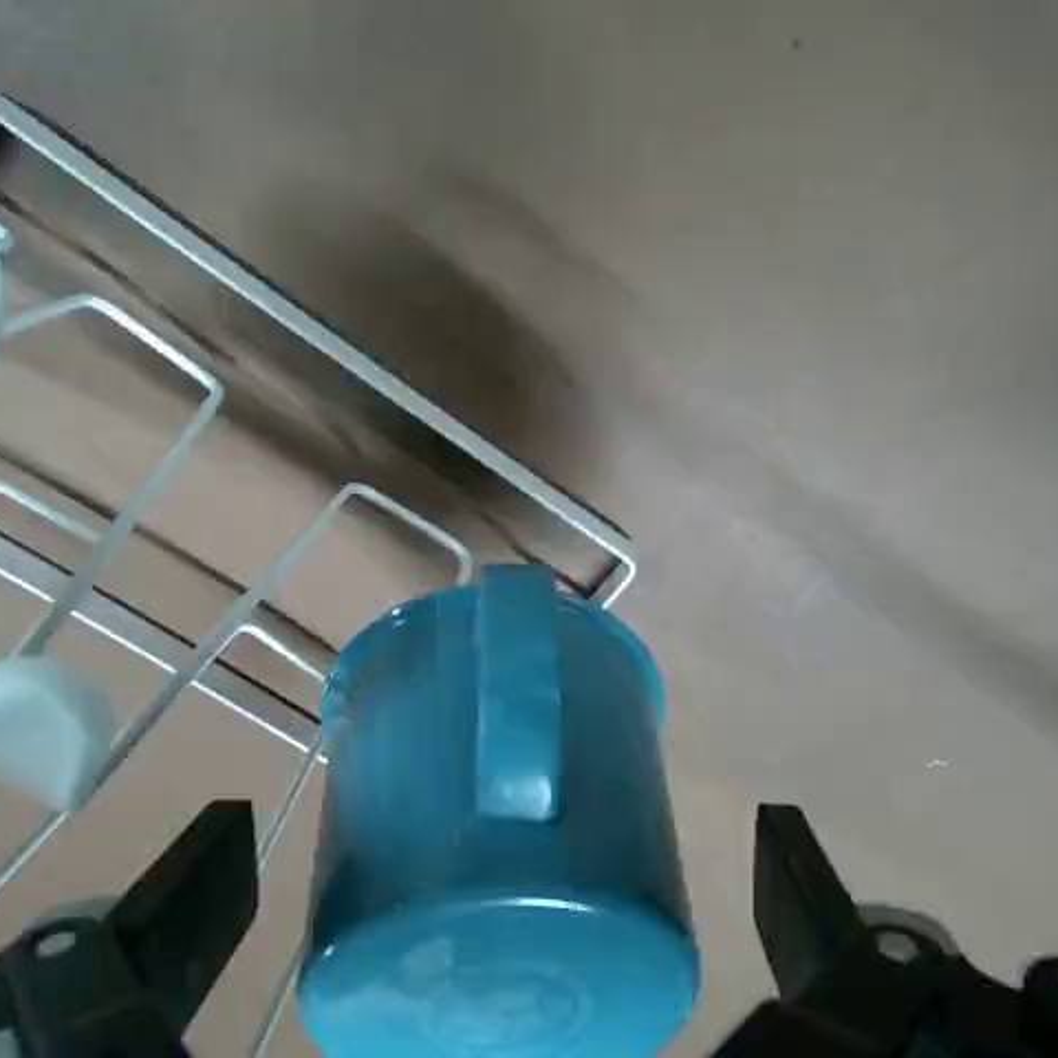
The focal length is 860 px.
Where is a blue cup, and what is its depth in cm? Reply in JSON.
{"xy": [499, 902], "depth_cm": 12.1}
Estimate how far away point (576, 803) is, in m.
0.133
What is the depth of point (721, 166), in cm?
23.3
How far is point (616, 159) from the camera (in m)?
0.233
